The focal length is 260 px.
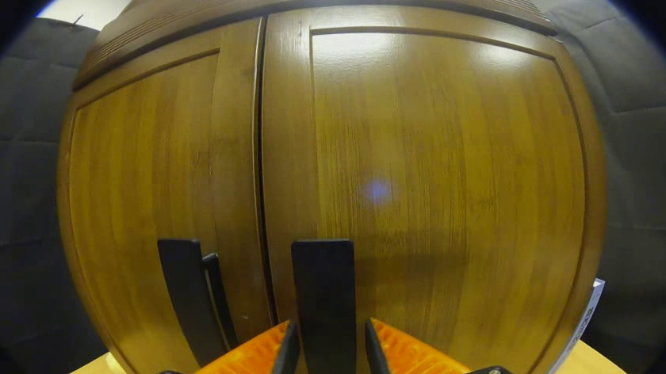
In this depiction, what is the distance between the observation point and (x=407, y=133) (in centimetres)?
15.1

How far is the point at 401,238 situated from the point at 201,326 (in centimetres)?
14.1

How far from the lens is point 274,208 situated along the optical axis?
156mm

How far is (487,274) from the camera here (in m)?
0.146

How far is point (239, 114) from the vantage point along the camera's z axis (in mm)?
159

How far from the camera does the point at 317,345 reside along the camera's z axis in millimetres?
128

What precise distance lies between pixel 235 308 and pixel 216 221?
0.242 feet

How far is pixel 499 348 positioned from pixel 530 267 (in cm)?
9.0

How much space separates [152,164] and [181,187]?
0.038 metres

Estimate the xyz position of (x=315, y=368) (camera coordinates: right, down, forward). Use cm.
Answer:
(-1.1, 13.3, 12.7)

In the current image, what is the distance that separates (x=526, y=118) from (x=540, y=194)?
6.5 cm

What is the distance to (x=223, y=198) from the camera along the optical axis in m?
0.158

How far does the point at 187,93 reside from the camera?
0.528ft

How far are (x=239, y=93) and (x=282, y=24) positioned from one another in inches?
2.94

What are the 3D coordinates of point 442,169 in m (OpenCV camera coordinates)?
(0.068, -0.014, 0.149)

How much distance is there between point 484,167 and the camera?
0.147 meters

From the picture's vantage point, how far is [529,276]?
143 mm

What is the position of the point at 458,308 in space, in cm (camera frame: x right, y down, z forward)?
(9.1, 9.7, 14.7)
